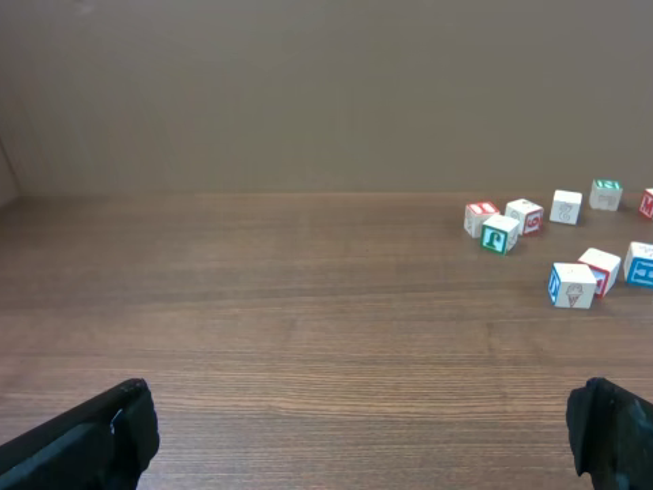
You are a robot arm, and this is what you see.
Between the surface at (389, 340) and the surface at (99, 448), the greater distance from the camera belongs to the surface at (389, 340).
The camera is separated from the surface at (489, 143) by 56.8 centimeters.
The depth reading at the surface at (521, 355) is 32.7 centimeters.
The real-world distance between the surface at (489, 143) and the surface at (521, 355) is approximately 33.3 centimeters.
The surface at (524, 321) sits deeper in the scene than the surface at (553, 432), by 9.2 centimeters.
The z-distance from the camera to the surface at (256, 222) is 55.9 centimeters.
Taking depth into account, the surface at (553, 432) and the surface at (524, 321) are 11.0 centimeters apart.
